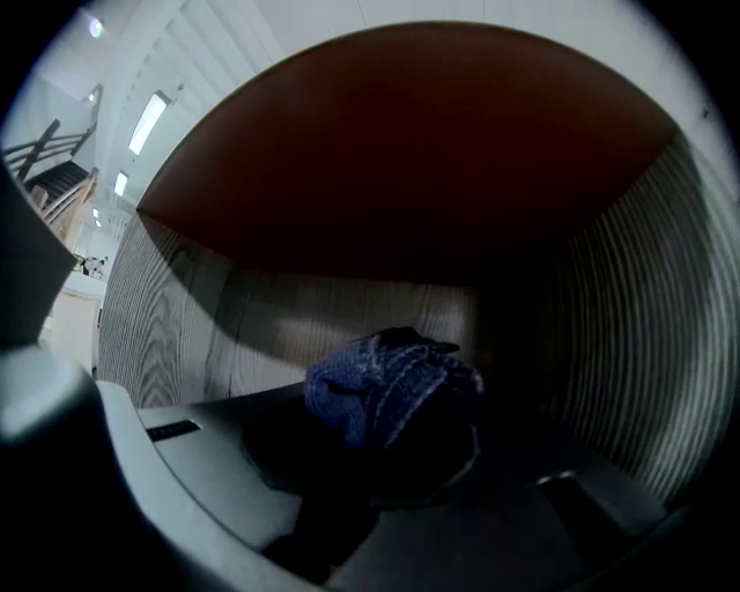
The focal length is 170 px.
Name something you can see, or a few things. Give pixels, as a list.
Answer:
- bunched dark blue cloth [380,389]

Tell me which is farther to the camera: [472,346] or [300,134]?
[472,346]

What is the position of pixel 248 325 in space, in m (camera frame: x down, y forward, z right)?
(0.036, 0.166, -0.130)

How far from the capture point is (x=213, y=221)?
0.082 metres

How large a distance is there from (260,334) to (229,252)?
0.281ft

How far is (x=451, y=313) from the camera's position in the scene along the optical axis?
124 mm

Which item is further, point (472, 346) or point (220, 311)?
point (220, 311)

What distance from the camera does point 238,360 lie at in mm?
159

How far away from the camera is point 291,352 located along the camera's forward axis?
148 millimetres

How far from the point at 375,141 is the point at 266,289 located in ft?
0.580

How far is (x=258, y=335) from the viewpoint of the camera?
160 millimetres

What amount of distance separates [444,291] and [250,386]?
0.208 metres

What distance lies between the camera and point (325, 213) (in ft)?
0.231

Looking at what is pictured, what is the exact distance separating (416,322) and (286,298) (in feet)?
0.404

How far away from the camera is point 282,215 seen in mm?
75

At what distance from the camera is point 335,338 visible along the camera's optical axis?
0.142 metres

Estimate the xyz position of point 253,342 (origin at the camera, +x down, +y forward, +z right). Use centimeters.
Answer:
(5.3, 16.0, -11.9)

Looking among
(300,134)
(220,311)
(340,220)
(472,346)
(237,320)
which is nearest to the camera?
(300,134)
